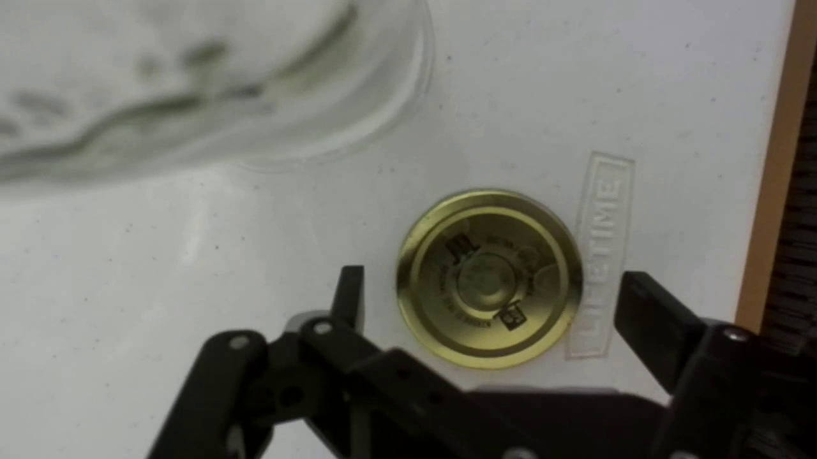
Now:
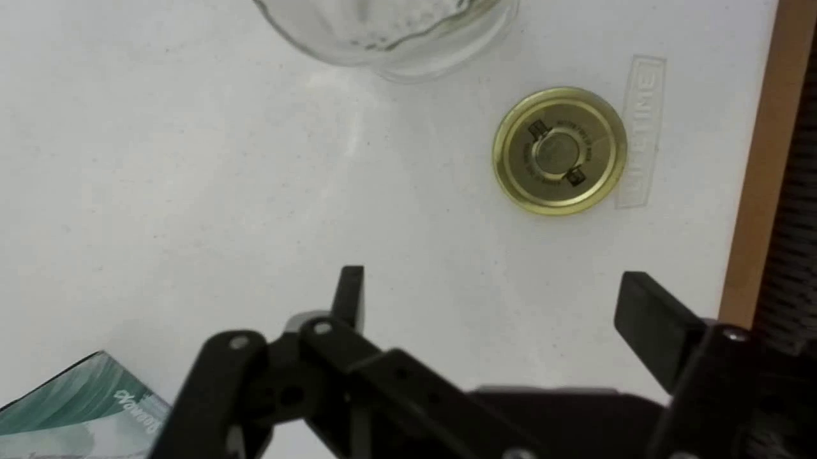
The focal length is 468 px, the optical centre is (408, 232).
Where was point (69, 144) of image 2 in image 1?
out of view
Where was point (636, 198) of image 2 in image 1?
[593, 347]
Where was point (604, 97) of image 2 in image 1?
[552, 206]
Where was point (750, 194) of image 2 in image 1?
hidden
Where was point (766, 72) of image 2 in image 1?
[766, 190]
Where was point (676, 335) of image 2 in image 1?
on the gripper
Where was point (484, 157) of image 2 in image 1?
[383, 278]
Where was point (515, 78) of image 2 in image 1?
[430, 171]
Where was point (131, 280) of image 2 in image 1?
out of view
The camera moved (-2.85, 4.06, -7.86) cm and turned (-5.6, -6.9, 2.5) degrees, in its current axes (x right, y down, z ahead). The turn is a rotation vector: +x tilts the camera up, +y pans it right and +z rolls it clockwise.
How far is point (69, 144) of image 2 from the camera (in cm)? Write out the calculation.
Same point in image 1: out of view, so can't triangulate
Depth by eye ≈ 29.7 cm
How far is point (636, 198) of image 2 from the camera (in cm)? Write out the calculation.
Same point in image 1: (593, 347)
Lens distortion: small
Without the rotation = (593, 347) rotated by (5.6, 6.9, -2.5) degrees = (662, 295)
Disparity in y = 295 - 198 = 97 px
Pixels from centre = 295 - 232 = 63 px
Depth = (focal length · move down - pixels from centre · move ahead) / disparity = (468 · 4.06 - 63 · (-7.86)) / 97 = (1900.08 - (-495.18)) / 97 = 2395.26 / 97 = 24.7 cm
